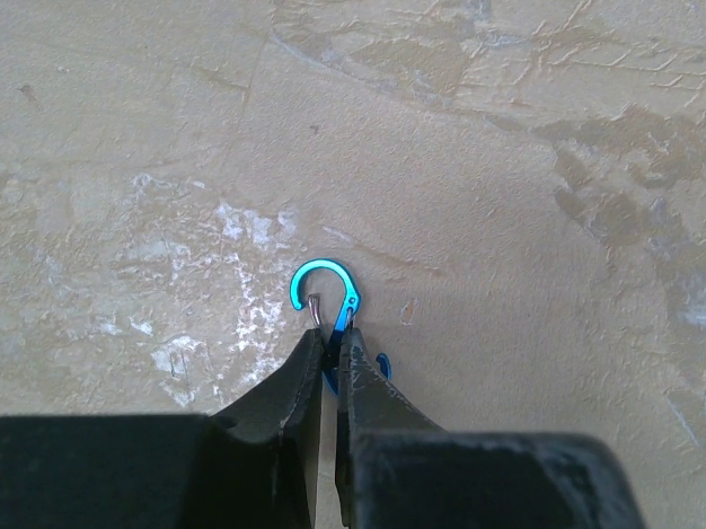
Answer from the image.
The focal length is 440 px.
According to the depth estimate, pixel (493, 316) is 15.2cm from the camera.
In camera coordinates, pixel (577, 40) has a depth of 15.6cm.
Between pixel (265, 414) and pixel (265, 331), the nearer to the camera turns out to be pixel (265, 414).
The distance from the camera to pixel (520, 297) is 15.2cm.
